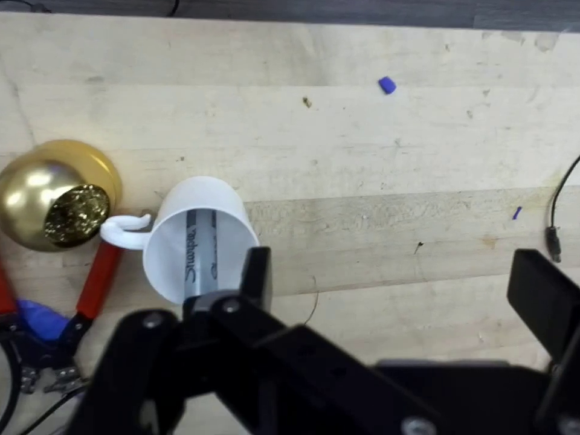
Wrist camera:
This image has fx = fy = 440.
**distance from camera to the spot at column 209, row 194 (centimeters)? Digits only.**
30.1

**distance from camera to the spot at column 12, row 130 (centimeters)? Digits only.**
31.3

**Which is the more distant of the spot at column 535, row 64 and the spot at column 244, row 302?**
spot at column 535, row 64

**Any idea how far the spot at column 56, row 31 is from the spot at column 244, row 302 (centimeters)? Digits only.**
27.0

**More than 20 cm between the camera and the spot at column 528, row 47?**
Yep.

